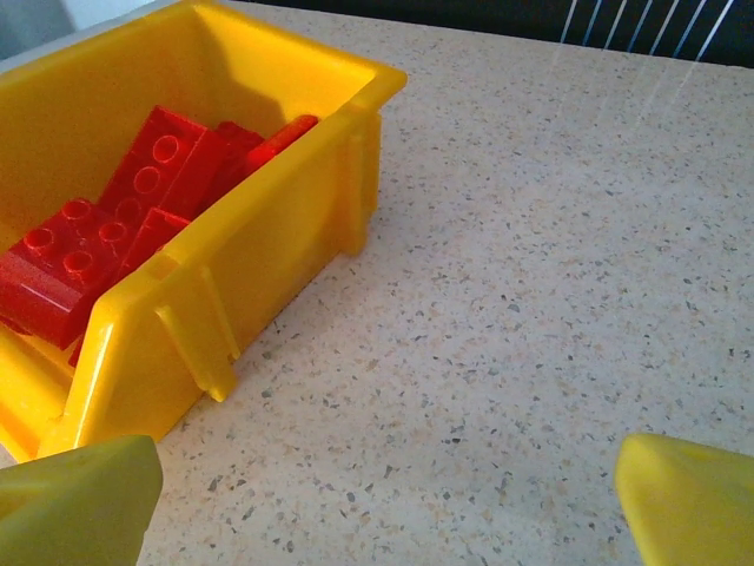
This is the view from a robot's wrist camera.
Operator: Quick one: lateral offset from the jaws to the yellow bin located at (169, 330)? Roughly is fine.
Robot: Left 0.06 m.
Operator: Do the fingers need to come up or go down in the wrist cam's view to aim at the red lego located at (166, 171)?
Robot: Up.
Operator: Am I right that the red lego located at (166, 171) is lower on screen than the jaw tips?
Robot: No.
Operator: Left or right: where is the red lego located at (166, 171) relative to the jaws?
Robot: Left.
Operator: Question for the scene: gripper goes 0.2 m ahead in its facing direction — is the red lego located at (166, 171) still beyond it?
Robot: No.
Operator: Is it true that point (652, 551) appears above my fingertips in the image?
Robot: No.
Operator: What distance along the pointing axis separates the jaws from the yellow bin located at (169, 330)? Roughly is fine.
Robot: 0.04 m.
